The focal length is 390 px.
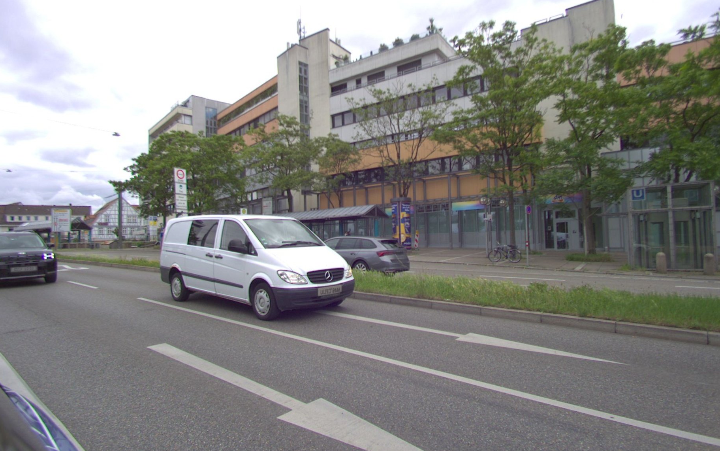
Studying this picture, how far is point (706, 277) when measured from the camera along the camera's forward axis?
14.3 m

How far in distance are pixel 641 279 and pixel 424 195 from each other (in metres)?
24.2

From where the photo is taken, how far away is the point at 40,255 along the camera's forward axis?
1334cm

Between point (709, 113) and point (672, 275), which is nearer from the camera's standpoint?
point (672, 275)

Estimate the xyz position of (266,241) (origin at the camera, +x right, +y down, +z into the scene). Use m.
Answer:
(-1.86, 0.30, 7.84)

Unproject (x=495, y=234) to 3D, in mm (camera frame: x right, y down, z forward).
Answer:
(11798, 707, 34409)

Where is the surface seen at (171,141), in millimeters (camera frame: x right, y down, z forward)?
(-20819, -9036, 43223)

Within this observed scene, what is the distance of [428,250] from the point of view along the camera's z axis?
1186cm

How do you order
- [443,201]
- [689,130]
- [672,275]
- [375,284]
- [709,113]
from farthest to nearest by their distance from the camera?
[443,201] > [709,113] > [689,130] > [672,275] > [375,284]

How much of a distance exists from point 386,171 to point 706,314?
28782mm

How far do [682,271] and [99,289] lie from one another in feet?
67.7

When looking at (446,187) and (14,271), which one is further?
(446,187)

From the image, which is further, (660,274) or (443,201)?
(443,201)

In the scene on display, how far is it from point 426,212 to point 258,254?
29349 millimetres

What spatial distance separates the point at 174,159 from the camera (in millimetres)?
39232

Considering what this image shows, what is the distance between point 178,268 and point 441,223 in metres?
31.0

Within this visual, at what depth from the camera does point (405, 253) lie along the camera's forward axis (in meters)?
11.8

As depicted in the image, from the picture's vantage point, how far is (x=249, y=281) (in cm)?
691

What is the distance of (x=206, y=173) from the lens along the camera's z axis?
129 ft

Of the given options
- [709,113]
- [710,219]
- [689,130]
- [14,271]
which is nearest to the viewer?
[14,271]

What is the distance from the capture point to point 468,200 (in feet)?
109

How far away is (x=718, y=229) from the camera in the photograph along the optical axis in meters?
15.4

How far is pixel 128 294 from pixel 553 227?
101 ft
